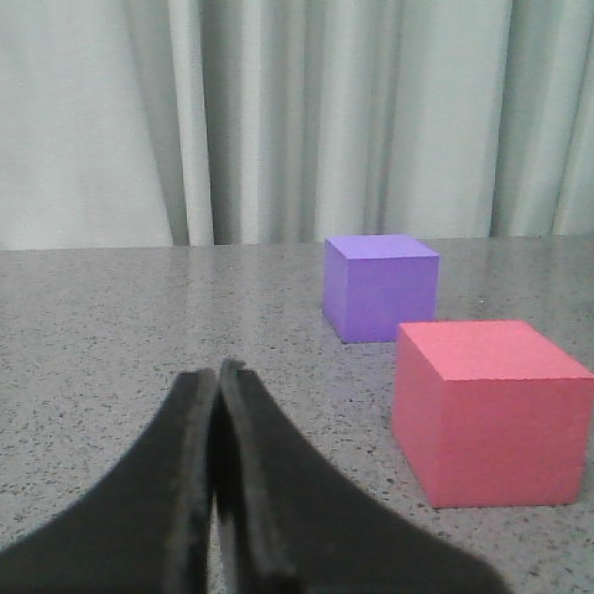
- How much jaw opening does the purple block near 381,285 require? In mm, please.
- approximately 82 millimeters
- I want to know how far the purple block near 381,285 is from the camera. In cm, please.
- approximately 40 centimeters
